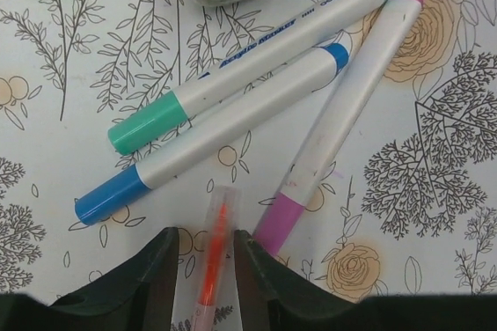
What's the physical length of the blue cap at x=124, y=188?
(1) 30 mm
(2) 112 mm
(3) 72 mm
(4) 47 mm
1
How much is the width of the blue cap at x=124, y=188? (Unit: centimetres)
1.2 cm
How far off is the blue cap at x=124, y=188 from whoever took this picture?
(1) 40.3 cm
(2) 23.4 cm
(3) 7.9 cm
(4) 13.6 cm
4
